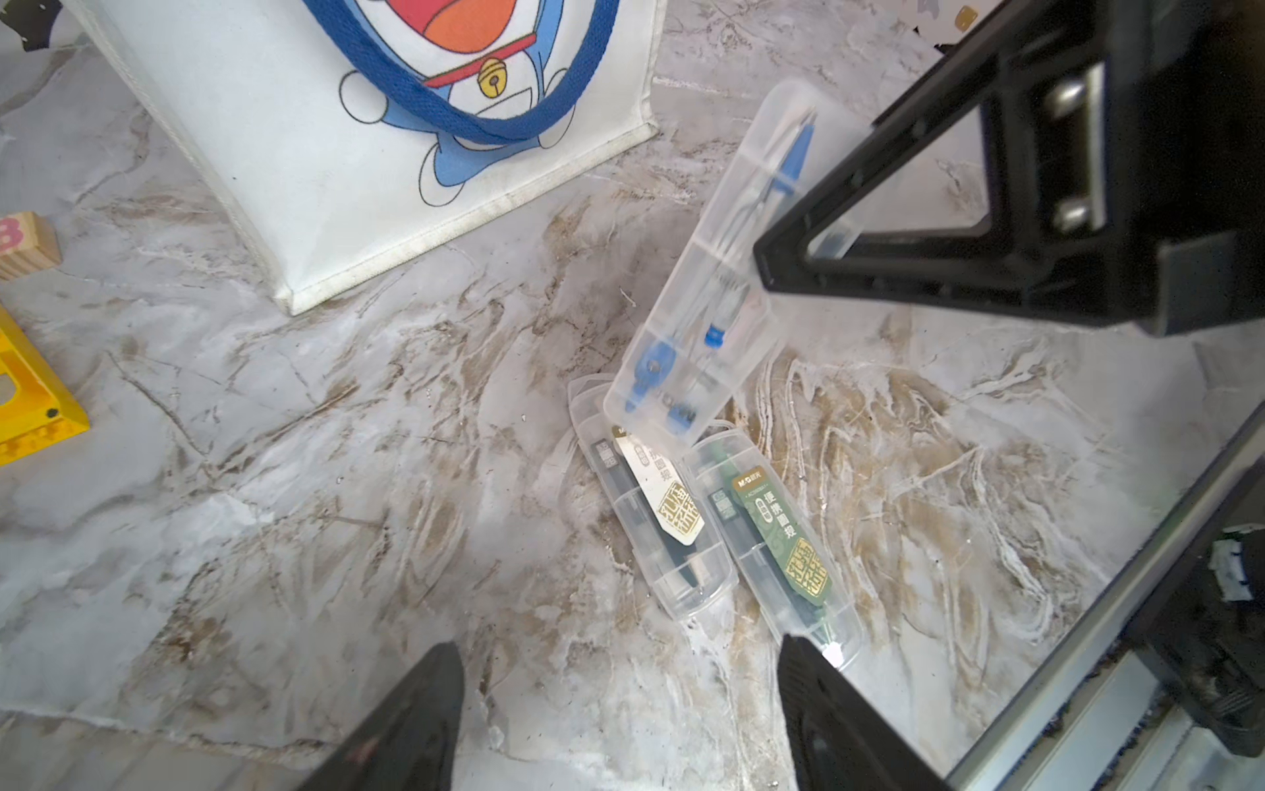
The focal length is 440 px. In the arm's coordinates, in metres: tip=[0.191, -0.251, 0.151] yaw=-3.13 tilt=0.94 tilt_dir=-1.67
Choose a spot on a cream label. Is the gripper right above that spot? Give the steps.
Cream label: at (678, 507)
Where the gripper would land: (585, 653)
Error right in the image ~ 0.047 m
Error up in the image ~ 0.065 m
Image right, in the arm's axes = (cos(yaw), sin(yaw)) = (cos(-3.13), sin(-3.13)) = (-1.000, -0.012)
Image up, in the arm's axes = (-sin(yaw), cos(yaw)) = (0.012, -1.000)
Move = error right * image right + error up * image up = 0.047 * (-1.000, -0.012) + 0.065 * (0.012, -1.000) = (-0.046, -0.066) m
Target = tip + move = (0.191, -0.251) + (-0.046, -0.066) = (0.145, -0.317) m
Length of the move = sqrt((-0.046)**2 + (-0.066)**2) = 0.080 m
Lined up (within 0.02 m)? 0.080 >= 0.02, so no
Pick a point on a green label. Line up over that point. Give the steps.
Green label: at (773, 542)
Where the gripper would land: (585, 653)
Error right in the image ~ 0.097 m
Error up in the image ~ 0.049 m
Image right, in the arm's axes = (cos(yaw), sin(yaw)) = (cos(-3.13), sin(-3.13)) = (-1.000, -0.012)
Image up, in the arm's axes = (-sin(yaw), cos(yaw)) = (0.012, -1.000)
Move = error right * image right + error up * image up = 0.097 * (-1.000, -0.012) + 0.049 * (0.012, -1.000) = (-0.096, -0.050) m
Target = tip + move = (0.191, -0.251) + (-0.096, -0.050) = (0.095, -0.301) m
Length of the move = sqrt((-0.096)**2 + (-0.050)**2) = 0.108 m
Already lined up (within 0.02 m)? 0.108 >= 0.02, so no
